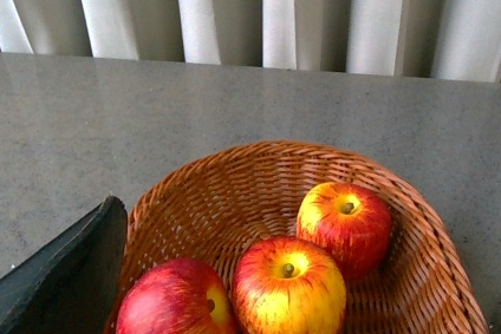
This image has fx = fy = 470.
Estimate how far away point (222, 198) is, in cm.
41.3
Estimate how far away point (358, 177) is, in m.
0.40
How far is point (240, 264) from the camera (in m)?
0.31
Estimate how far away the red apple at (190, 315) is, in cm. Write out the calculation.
True span ≈ 6.6 cm
Endpoints: (117, 322), (232, 312)
Apparent span = √((232 - 117)² + (322 - 312)²) = 115 px
Depth = focal length · true span / apparent span = 470 · 6.6 / 115 = 27.0 cm
